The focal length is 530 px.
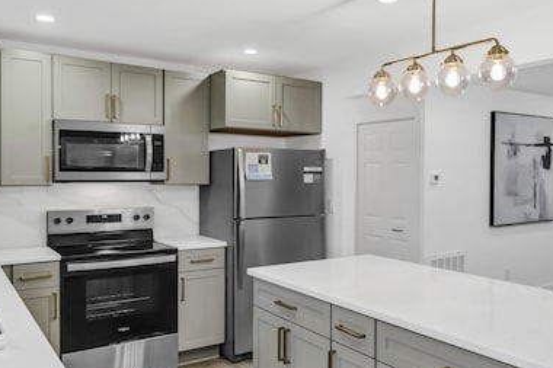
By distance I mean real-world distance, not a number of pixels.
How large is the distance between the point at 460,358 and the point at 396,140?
3.35 meters

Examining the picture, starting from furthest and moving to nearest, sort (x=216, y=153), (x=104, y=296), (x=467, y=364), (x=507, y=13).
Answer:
(x=216, y=153), (x=104, y=296), (x=507, y=13), (x=467, y=364)

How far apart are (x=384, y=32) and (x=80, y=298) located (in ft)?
8.91

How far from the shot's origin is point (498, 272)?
544 centimetres

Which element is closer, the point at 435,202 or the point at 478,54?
the point at 478,54

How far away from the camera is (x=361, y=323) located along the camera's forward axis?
6.85 feet

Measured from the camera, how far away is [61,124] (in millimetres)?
3841

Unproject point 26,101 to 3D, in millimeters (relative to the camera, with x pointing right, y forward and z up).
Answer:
(-1662, 3766, 549)

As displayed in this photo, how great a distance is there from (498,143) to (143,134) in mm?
3573

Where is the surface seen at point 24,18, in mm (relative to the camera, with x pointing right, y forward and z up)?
(-1537, 3473, 1012)

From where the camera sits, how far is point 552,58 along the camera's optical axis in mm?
2910

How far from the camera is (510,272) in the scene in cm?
556

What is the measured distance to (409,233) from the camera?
15.4ft

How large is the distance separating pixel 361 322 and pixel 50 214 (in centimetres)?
282

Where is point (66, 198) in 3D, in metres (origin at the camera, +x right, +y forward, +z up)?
(-1.57, 4.16, -0.12)

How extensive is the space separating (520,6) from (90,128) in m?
2.95

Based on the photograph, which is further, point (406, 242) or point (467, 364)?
point (406, 242)

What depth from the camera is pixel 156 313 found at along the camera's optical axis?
3904 millimetres

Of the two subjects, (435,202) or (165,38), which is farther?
(435,202)

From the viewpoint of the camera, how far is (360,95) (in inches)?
174

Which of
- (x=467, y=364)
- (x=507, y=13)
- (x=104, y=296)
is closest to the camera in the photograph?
(x=467, y=364)

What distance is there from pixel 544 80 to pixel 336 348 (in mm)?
4144

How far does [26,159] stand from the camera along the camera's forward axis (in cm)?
378
